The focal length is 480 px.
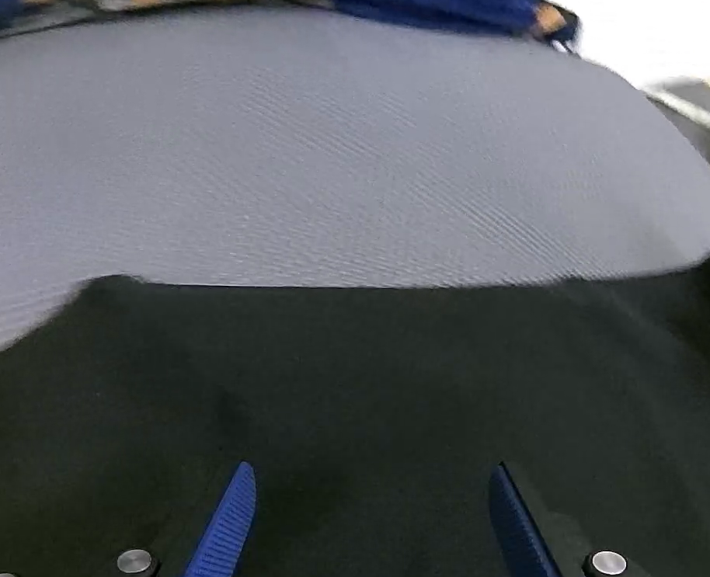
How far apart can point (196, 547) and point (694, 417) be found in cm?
27.2

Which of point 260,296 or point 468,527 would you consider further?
point 260,296

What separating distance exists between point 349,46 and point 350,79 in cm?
6.3

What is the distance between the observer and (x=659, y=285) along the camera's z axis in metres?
0.291

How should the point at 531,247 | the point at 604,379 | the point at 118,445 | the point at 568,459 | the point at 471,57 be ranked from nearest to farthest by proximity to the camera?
the point at 118,445 < the point at 568,459 < the point at 604,379 < the point at 531,247 < the point at 471,57

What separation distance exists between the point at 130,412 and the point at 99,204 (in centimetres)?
11.5

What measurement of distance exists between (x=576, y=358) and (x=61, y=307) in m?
0.247

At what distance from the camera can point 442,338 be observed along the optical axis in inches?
8.35

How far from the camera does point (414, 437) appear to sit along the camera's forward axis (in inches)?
7.08

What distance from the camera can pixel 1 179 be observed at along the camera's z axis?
209 millimetres

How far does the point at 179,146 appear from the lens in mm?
253

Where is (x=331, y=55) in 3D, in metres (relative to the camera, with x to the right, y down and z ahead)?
(-0.020, -0.193, 0.360)

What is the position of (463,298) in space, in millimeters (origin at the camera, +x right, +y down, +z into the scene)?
(53, 5, 231)

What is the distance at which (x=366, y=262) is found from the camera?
0.766 ft

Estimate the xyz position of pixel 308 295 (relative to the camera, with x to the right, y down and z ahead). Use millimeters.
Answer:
(-21, 3, 209)

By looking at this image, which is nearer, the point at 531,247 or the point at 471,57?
the point at 531,247

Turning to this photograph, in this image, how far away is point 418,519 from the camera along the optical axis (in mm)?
159

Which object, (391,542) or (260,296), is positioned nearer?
(391,542)

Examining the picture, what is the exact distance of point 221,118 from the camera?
0.909ft

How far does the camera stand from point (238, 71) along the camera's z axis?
316 mm

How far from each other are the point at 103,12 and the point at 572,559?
47.3cm

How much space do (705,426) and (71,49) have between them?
52.1 centimetres

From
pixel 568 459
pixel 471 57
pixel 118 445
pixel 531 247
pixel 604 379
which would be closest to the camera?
pixel 118 445
